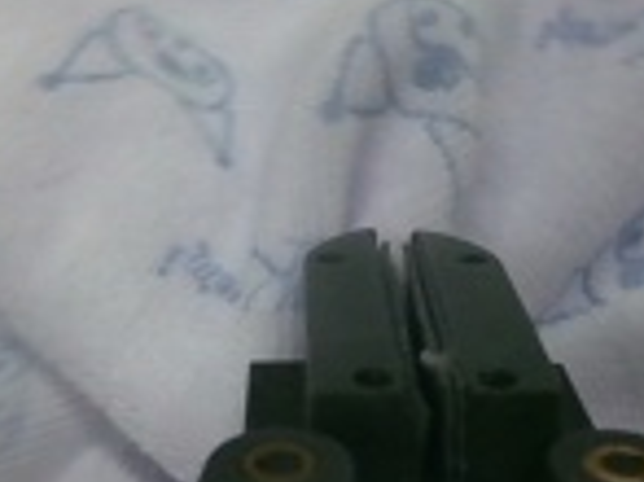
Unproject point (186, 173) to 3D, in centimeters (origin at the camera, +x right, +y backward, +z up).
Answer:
(-1.7, -11.8, 0.8)

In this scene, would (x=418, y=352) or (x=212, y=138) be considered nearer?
(x=418, y=352)

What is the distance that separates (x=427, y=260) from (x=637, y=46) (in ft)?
0.149

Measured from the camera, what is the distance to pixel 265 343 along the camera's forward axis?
0.101 metres

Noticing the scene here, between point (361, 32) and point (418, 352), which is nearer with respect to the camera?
point (418, 352)

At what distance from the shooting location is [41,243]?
0.374 ft

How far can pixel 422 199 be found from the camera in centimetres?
11.2

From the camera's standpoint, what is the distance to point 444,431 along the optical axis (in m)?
0.079

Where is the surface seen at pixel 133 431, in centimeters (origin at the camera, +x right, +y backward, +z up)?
(-2.0, -10.0, -2.0)

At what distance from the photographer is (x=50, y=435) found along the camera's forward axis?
10.6cm

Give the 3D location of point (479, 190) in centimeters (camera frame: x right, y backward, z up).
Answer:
(1.9, -11.3, 0.6)

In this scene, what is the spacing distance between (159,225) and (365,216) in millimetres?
24

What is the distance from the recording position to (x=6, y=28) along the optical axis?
0.137 metres

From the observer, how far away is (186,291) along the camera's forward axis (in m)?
0.107

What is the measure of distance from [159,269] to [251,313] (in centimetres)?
1.3

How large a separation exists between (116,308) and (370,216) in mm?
31

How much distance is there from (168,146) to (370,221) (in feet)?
0.093

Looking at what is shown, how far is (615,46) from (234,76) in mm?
49

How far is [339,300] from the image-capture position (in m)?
0.089

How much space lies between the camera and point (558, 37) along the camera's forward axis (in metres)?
0.125

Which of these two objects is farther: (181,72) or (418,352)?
(181,72)
